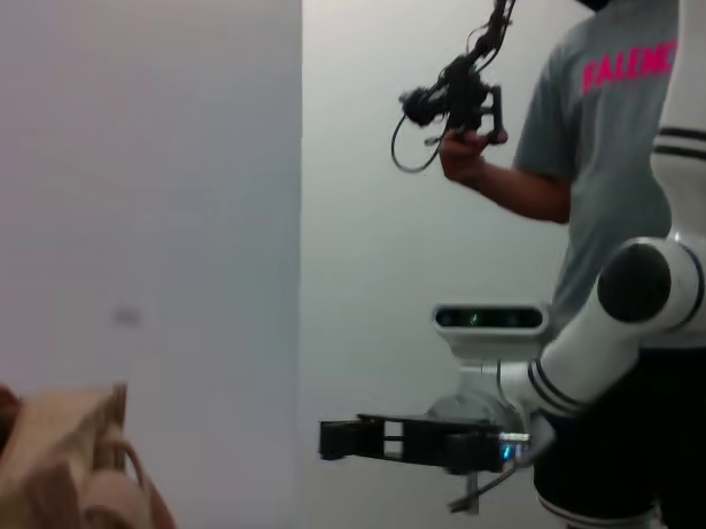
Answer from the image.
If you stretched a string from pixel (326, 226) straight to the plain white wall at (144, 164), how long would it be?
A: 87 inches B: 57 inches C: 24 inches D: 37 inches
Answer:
B
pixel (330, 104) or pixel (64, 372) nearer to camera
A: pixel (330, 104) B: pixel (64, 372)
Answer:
B
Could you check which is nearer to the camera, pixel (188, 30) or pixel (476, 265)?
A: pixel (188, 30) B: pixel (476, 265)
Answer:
A
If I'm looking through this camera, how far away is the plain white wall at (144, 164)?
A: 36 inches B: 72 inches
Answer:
A
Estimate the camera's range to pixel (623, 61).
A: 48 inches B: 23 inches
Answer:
A
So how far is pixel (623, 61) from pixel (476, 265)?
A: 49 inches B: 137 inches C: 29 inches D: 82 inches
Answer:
A
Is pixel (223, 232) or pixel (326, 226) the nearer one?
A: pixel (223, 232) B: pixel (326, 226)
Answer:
A
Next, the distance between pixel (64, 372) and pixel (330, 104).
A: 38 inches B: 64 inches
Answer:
B
